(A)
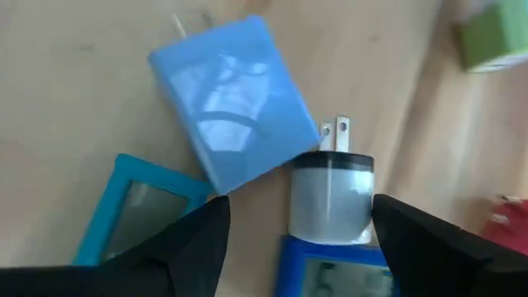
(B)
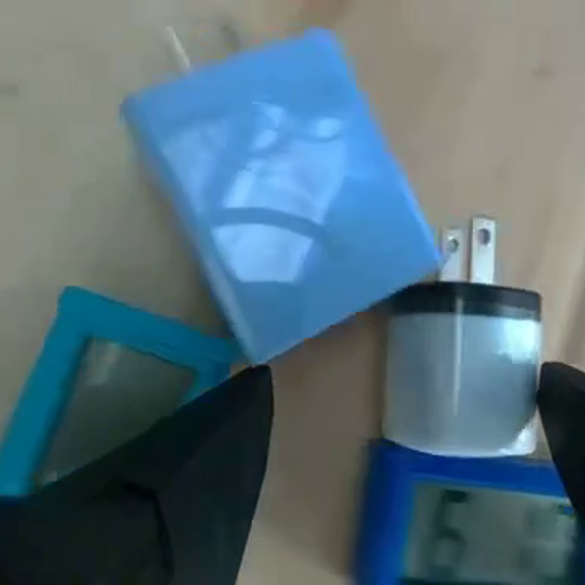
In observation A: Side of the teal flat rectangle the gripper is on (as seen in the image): right
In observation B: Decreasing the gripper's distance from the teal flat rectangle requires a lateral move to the left.
